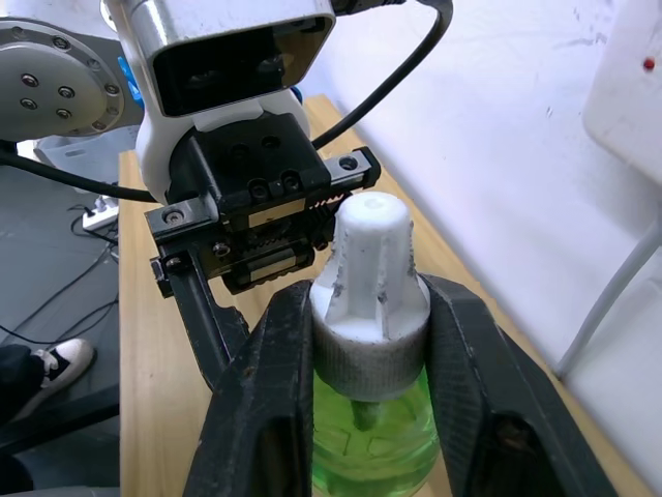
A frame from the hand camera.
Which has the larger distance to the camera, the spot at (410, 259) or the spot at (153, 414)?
the spot at (153, 414)
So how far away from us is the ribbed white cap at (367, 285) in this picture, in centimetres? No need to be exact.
8 cm
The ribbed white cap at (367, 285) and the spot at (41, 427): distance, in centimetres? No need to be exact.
98 cm
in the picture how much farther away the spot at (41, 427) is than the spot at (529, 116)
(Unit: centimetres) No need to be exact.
48 cm
